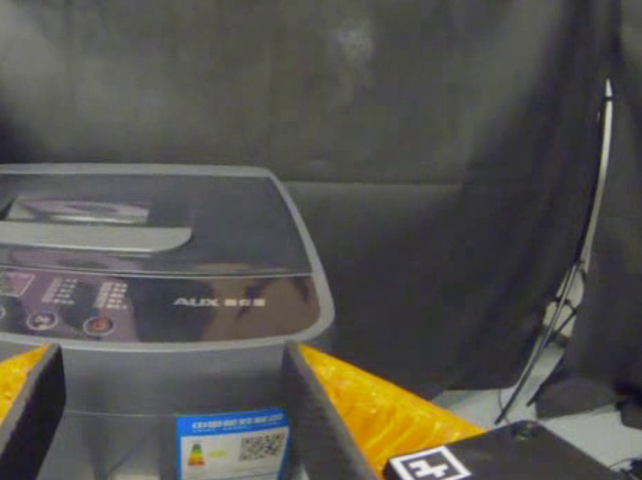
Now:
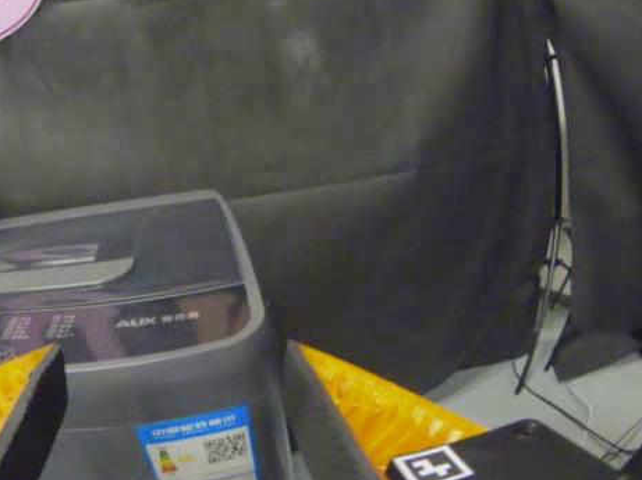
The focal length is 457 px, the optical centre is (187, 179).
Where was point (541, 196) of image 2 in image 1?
[567, 235]
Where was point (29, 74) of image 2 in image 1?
[91, 20]
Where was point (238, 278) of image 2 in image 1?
[306, 269]
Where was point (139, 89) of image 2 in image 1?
[204, 55]
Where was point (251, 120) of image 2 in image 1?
[310, 105]
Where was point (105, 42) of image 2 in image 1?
[174, 0]
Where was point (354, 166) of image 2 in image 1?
[401, 169]
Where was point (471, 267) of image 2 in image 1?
[487, 290]
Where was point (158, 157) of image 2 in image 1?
[208, 127]
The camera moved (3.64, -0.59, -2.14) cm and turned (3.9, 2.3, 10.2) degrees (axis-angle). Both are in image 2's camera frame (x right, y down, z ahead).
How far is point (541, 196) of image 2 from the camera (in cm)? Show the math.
Same point in image 1: (567, 235)
Lens distortion: too large to triangulate
Estimated depth ≈ 74.9 cm
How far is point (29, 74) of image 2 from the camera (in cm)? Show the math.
Same point in image 1: (91, 20)
Lens distortion: too large to triangulate
Estimated depth ≈ 64.1 cm
